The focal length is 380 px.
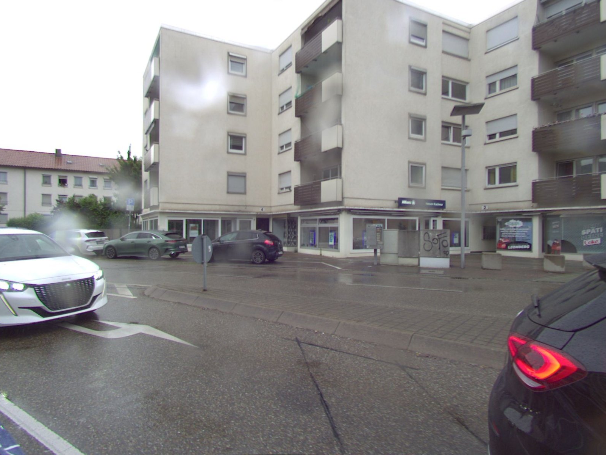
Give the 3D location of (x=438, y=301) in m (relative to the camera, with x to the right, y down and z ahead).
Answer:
(5.34, 2.83, 15.29)

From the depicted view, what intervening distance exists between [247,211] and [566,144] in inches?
747

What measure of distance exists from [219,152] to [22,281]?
22.0 metres

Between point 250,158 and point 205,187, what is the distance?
13.1 feet

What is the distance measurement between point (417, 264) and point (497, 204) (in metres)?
11.0

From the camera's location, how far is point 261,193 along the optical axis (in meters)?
27.6

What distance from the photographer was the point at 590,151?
20796 millimetres

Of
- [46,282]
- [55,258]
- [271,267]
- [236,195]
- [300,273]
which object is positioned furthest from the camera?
[236,195]

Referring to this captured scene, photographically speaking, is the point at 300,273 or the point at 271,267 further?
the point at 271,267

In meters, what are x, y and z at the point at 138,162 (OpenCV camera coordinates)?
(-17.24, -6.57, 38.53)

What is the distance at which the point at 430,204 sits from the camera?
74.8ft

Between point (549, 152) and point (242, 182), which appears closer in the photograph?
point (549, 152)

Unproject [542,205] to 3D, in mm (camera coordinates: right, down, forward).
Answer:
(12995, -1174, 21416)

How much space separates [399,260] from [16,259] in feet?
44.1

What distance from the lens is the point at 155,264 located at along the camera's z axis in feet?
55.8

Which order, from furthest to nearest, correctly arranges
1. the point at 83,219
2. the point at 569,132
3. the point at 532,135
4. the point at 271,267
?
the point at 83,219 → the point at 532,135 → the point at 569,132 → the point at 271,267

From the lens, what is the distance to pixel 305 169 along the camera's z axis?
80.0ft

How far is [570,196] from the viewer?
65.1 feet

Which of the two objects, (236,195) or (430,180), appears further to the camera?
(236,195)

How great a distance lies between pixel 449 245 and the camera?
15275 mm

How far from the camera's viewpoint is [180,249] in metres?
18.5

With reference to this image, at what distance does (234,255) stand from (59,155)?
5038 centimetres

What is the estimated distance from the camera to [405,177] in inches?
878
